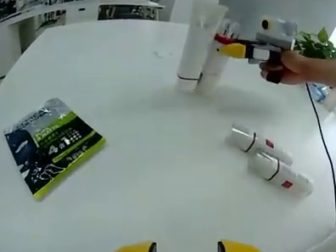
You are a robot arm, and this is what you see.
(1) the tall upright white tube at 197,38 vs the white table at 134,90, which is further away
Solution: Comparing the tall upright white tube at 197,38 with the white table at 134,90, the object at greater depth is the white table.
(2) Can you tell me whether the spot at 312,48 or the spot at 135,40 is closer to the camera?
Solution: Comparing how far the spot at 312,48 and the spot at 135,40 are from the camera, the nearer is the spot at 135,40.
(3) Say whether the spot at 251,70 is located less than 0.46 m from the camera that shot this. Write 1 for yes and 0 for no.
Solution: 0
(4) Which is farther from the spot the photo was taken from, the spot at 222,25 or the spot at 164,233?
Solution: Comparing the spot at 222,25 with the spot at 164,233, the object at greater depth is the spot at 222,25.
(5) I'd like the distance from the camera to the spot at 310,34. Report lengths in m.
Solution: In camera coordinates, the spot at 310,34 has a depth of 0.792 m.
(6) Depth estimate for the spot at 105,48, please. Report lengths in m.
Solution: The distance between the lens and the spot at 105,48 is 0.474 m.
